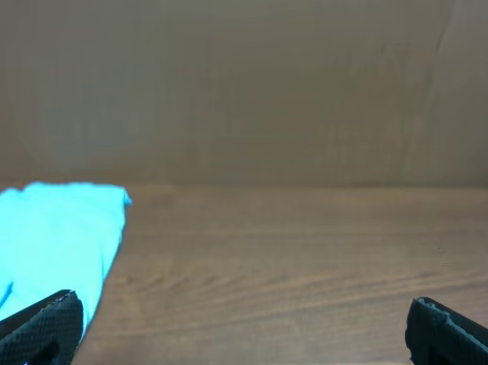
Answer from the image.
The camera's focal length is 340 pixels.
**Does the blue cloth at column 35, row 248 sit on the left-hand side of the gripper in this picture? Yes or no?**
Yes.

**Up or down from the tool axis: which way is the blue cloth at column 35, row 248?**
Down.

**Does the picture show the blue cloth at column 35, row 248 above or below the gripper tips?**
Above.

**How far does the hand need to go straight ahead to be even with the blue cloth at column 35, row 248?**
About 25.9 cm.

